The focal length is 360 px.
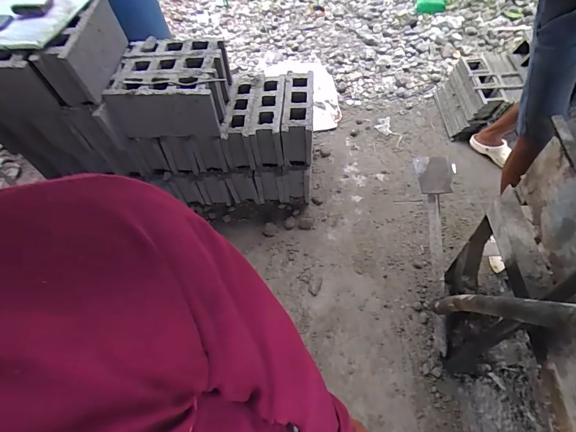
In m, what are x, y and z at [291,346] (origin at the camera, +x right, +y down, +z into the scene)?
(0.004, 0.142, 0.388)

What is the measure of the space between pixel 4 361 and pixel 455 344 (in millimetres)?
1358

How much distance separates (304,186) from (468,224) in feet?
2.467

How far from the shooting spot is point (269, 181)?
1.631 m

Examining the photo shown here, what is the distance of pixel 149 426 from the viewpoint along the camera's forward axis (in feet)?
0.578

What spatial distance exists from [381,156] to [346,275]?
74.8cm

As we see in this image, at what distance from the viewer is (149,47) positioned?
1.497m

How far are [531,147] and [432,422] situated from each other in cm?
99.1

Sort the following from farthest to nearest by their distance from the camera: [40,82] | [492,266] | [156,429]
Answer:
[492,266]
[40,82]
[156,429]

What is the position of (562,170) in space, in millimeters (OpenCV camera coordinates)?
(597, -99, 776)

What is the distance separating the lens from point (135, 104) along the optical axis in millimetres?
1349

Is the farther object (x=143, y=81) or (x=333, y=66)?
(x=333, y=66)

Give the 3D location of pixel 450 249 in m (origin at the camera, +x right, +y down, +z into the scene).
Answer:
(0.698, 0.144, 1.533)

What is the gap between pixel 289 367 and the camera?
400mm

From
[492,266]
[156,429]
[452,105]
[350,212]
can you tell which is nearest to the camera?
[156,429]

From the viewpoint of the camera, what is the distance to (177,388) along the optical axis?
195 millimetres

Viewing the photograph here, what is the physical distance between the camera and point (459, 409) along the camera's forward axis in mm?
1192

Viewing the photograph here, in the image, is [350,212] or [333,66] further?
[333,66]

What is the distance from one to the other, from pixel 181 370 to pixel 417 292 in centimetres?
139.6

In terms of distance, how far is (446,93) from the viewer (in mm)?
2037

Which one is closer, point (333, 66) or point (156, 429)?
point (156, 429)

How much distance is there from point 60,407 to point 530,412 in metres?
1.497

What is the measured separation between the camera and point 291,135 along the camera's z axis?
4.818 ft
